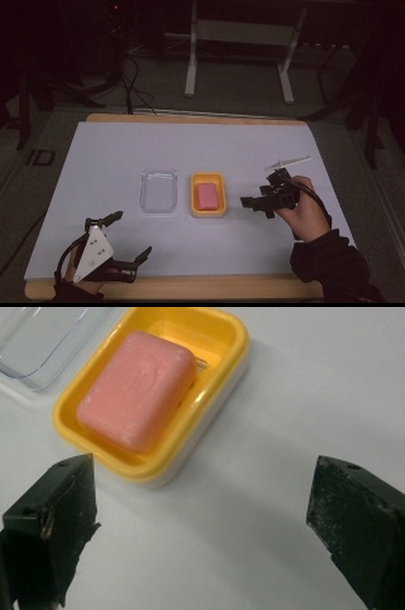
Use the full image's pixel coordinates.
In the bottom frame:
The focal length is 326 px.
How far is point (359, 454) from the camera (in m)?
0.202
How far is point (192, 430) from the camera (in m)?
0.200
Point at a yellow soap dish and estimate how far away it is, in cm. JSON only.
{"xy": [228, 334], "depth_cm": 22.0}
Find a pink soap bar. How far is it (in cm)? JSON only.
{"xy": [139, 389], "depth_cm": 20.5}
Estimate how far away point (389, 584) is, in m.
0.070
